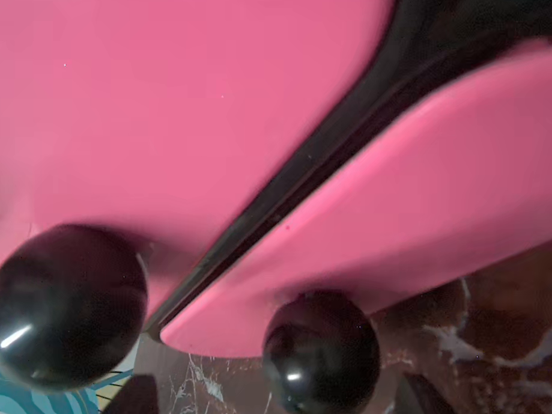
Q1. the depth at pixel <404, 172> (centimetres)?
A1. About 6 centimetres

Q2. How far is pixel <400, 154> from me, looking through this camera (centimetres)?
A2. About 6 centimetres

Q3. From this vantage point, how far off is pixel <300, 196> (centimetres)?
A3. About 7 centimetres

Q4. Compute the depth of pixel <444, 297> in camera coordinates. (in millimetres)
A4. About 118 millimetres

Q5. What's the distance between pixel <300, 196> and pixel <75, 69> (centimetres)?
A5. About 4 centimetres

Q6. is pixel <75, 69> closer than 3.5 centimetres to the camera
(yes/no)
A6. No

